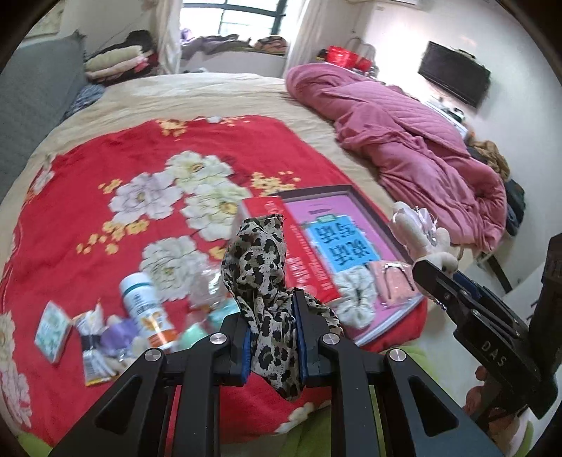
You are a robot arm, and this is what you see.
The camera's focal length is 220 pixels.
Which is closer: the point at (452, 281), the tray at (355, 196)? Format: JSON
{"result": "point at (452, 281)"}
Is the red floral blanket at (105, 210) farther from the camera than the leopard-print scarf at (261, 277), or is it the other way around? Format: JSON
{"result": "red floral blanket"}
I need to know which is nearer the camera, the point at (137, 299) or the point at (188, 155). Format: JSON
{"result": "point at (137, 299)"}
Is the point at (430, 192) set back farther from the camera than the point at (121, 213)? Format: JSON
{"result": true}
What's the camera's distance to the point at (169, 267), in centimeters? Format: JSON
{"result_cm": 29.2}
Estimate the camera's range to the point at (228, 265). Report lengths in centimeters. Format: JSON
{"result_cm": 10.3}
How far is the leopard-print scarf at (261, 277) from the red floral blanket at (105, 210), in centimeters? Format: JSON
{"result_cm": 41.4}
